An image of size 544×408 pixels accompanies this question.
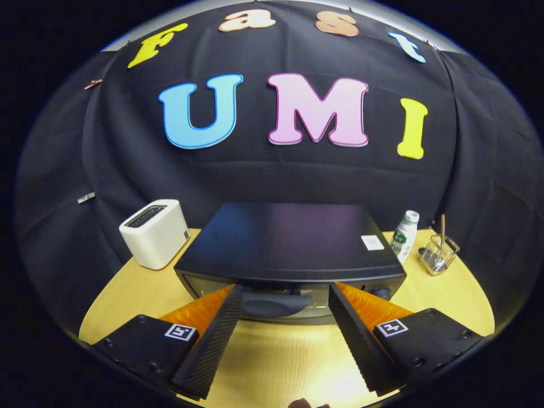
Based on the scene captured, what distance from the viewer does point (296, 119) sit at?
23.92 inches

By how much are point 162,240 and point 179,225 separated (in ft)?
0.309

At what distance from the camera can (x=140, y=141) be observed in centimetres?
63.5

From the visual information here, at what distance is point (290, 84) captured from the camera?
54.6 centimetres

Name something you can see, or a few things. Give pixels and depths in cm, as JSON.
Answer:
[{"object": "black toaster oven", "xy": [287, 240], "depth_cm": 26.3}, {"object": "wooden table", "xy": [144, 294], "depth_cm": 32.6}, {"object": "white slot toaster", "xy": [154, 232], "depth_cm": 41.1}, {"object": "round knob", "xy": [382, 292], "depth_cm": 18.0}, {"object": "green label", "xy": [404, 235], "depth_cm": 32.9}, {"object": "dark curved door handle", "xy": [276, 305], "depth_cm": 17.6}]

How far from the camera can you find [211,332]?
0.072 meters

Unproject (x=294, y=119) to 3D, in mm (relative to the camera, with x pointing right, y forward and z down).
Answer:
(78, 609, -355)

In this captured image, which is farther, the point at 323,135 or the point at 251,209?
the point at 323,135

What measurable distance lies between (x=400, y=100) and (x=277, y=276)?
868 millimetres

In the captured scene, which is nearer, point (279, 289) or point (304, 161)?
point (279, 289)

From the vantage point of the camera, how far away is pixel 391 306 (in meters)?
0.082

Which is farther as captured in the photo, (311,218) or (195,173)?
(195,173)

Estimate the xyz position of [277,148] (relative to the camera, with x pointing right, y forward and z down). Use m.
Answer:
(0.019, 0.661, -0.235)

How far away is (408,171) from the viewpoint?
65.7 centimetres

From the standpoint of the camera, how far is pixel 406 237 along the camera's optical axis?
1.069 feet

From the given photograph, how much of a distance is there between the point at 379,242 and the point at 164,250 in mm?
512

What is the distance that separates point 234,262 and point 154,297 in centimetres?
30.8

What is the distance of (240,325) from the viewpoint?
278 millimetres
